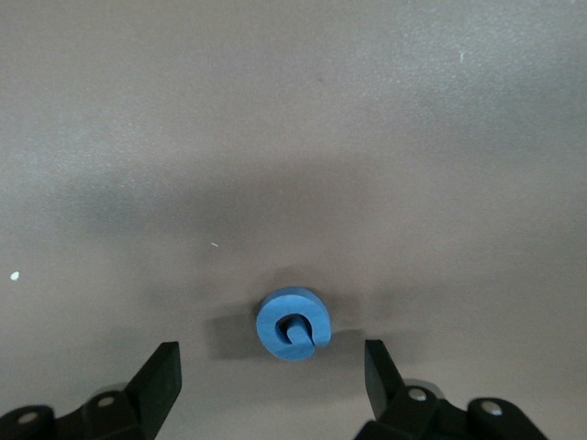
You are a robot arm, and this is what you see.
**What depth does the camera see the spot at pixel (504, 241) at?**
14.5 cm

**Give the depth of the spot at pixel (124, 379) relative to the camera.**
17.4 cm

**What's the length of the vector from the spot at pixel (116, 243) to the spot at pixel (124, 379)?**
7.1 cm

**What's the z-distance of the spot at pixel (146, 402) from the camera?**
11.7 cm

